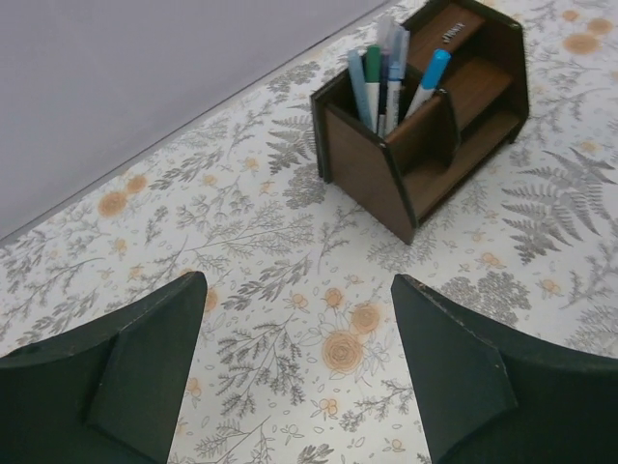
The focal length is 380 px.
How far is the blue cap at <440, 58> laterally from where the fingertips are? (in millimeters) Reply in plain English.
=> For the fingers to line up with the blue cap at <440, 58>, the hand should shift 111 millimeters right.
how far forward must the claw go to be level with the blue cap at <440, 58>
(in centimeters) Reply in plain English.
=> The forward distance from the fingertips along the approach axis to the blue cap at <440, 58> is 21.8 centimeters.
